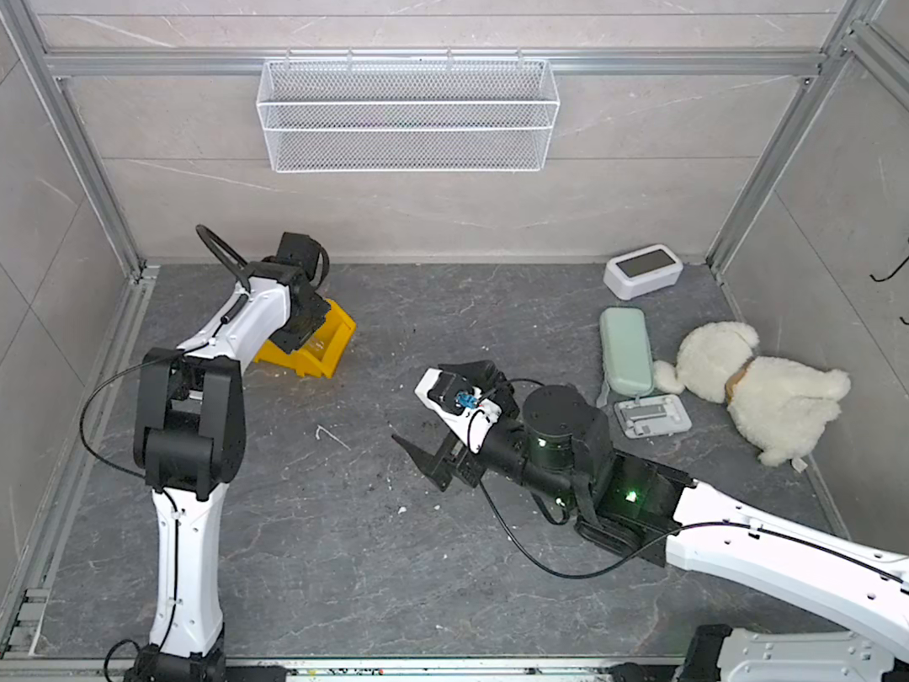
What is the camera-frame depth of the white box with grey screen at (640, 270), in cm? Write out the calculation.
Opposite edges: (603, 283), (678, 258)
Actual size ≈ 15.6 cm
Size in the image = √((678 - 603)² + (283 - 258)²) = 79 px
Focal length ≈ 610 px
Depth = focal length · actual size / size in the image = 610 · 15.6 / 79 = 120.5 cm
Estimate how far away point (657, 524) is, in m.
0.511
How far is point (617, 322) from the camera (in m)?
1.095
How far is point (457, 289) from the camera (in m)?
1.194
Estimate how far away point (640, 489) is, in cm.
54.0
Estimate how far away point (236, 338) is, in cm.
64.1
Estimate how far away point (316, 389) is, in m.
1.040
